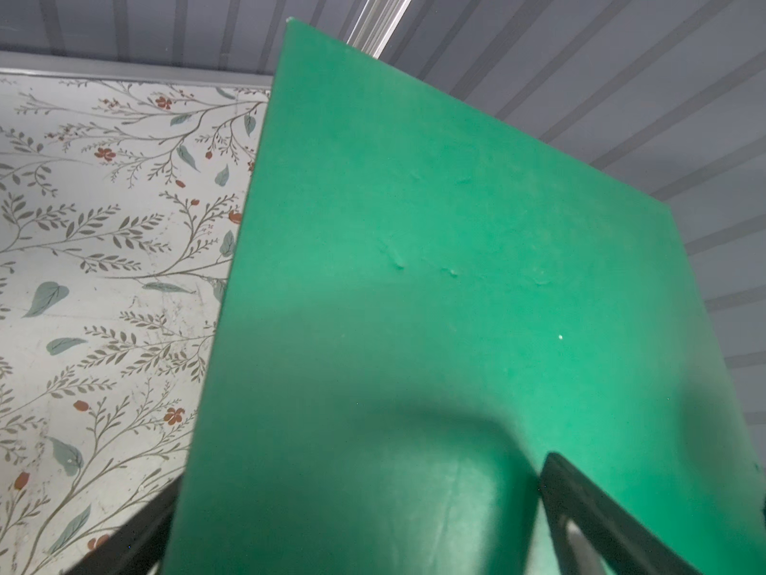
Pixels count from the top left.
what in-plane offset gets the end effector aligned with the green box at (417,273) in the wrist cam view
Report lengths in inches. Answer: 0.5 to the right, 1.7 up
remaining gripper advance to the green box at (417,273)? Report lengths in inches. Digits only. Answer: 1.3
